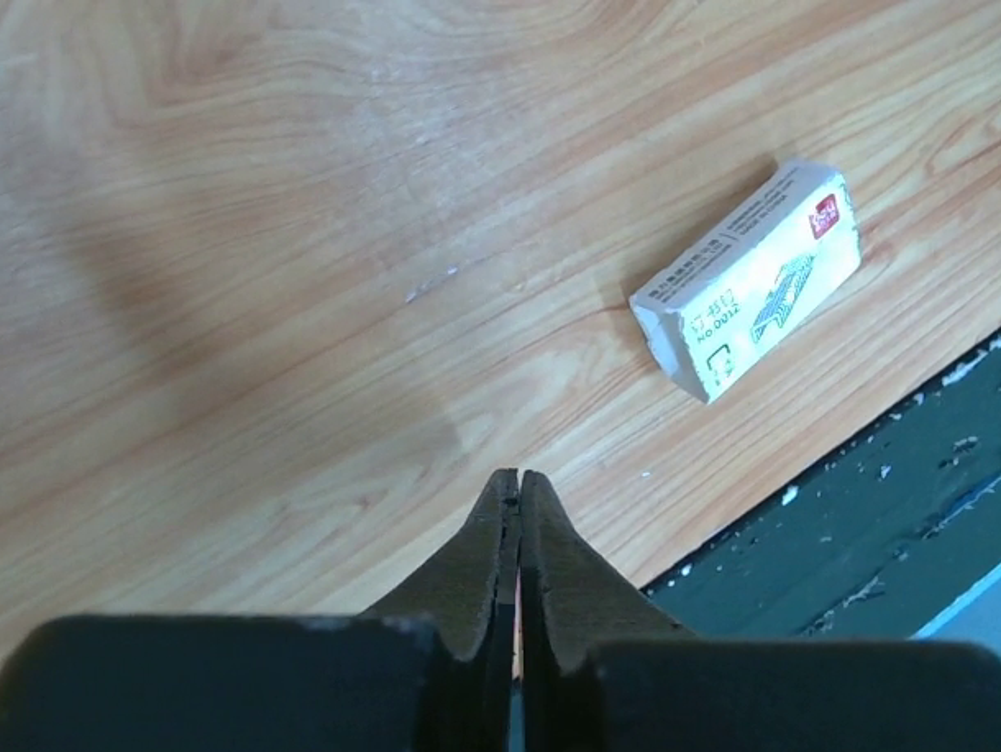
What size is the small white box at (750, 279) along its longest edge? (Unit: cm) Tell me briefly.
Physically, the small white box at (750, 279) is about 5.8 cm in length.
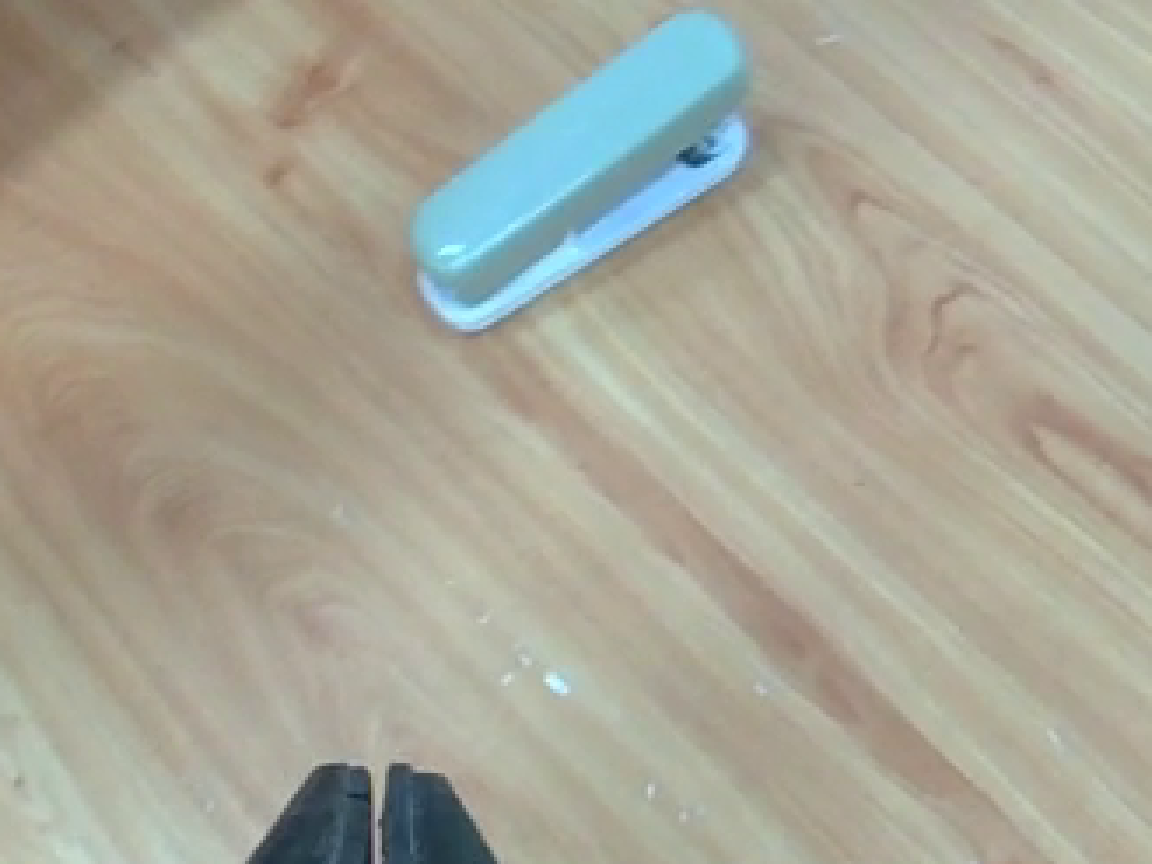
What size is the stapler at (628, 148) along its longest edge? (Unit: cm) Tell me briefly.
Physically, the stapler at (628, 148) is about 10.5 cm in length.
